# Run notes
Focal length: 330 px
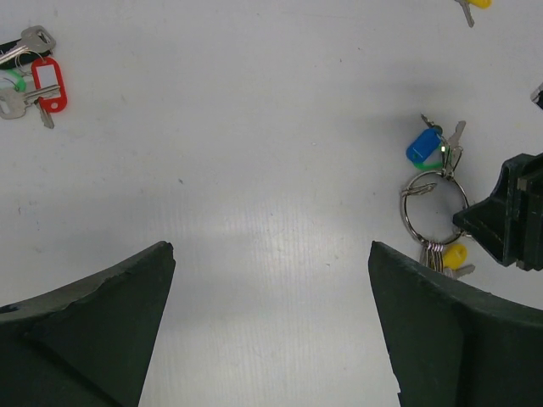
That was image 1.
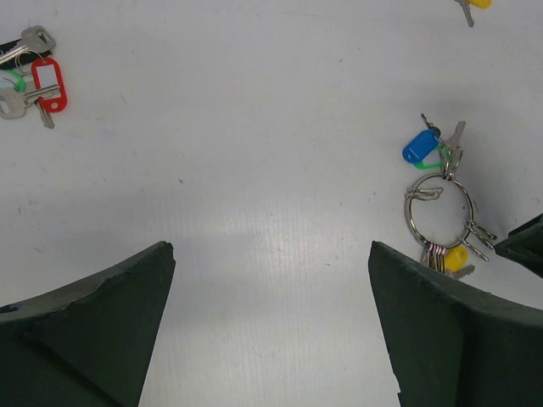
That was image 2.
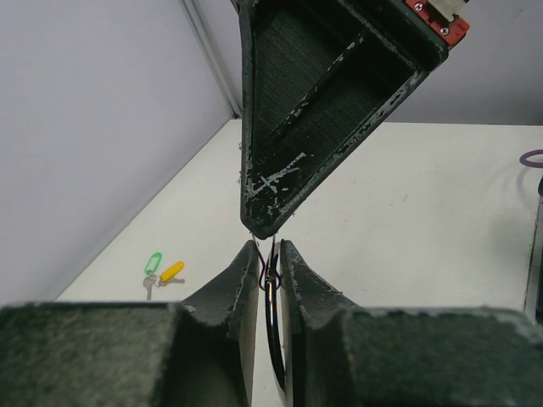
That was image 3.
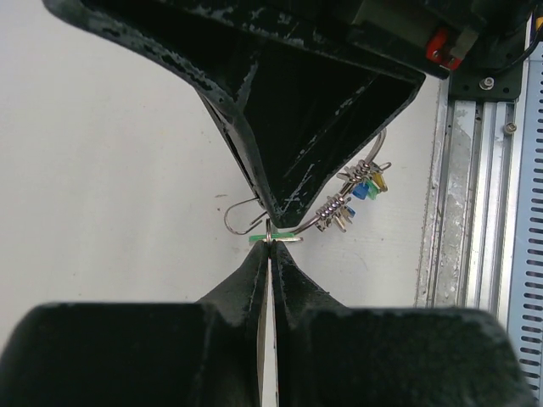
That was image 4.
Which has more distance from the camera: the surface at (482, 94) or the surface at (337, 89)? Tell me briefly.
the surface at (482, 94)
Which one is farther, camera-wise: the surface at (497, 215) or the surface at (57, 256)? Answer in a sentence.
I think the surface at (57, 256).
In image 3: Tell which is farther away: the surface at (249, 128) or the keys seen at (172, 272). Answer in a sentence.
The keys seen at (172, 272) lie farther out.
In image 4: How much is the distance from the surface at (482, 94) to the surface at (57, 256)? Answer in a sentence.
It's about 0.547 m.
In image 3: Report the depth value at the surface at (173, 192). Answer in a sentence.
It's 0.764 m away.
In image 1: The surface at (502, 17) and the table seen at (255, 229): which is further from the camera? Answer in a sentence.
The surface at (502, 17) is further.
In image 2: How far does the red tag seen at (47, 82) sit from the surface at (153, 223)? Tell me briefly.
About 0.151 m, straight-line.
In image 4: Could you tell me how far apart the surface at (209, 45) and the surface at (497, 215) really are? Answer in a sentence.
They're about 0.374 m apart.
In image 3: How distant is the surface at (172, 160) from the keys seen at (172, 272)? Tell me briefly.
0.351 m or so.
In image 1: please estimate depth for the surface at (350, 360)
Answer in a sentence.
It's roughly 0.325 m from the lens.
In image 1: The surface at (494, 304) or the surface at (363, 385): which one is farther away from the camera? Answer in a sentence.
The surface at (363, 385) is deeper.
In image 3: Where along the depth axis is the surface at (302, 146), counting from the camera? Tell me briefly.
Roughly 0.120 m.
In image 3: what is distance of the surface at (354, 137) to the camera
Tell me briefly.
Estimated at 0.115 m.
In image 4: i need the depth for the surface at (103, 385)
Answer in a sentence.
I'd estimate 0.030 m.
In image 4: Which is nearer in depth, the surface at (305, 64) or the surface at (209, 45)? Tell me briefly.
Should be the surface at (209, 45).
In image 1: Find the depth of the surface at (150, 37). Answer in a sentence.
The depth is 0.309 m.
